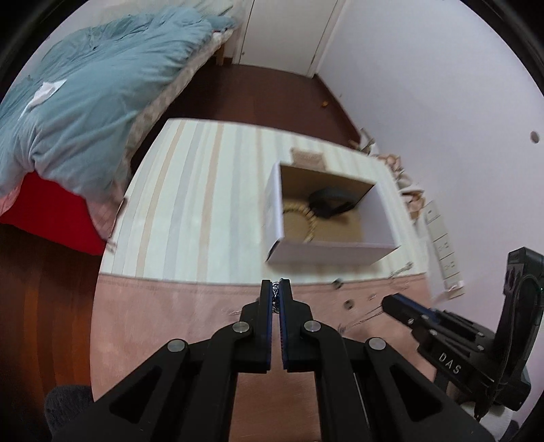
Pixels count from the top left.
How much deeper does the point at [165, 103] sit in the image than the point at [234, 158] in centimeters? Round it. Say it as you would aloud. Ten centimetres
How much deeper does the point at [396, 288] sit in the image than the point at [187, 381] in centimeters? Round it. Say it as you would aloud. Twenty-six centimetres
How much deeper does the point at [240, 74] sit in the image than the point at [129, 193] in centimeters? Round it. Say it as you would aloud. One hundred twenty-nine centimetres
